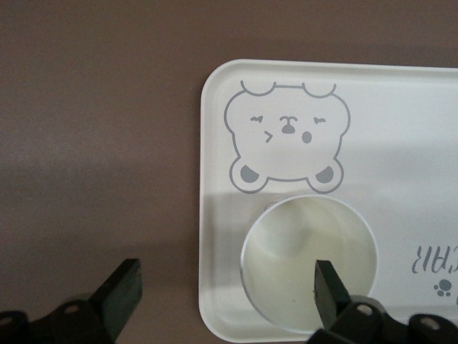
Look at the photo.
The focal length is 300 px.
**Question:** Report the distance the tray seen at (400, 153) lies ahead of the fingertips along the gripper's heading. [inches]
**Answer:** about 3.5 in

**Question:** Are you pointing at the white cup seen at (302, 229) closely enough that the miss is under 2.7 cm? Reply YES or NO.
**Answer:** NO

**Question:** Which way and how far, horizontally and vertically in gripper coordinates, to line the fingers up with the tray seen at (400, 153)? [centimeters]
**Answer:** right: 14.0 cm, up: 6.4 cm

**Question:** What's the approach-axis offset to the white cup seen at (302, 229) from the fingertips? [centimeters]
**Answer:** about 7.9 cm

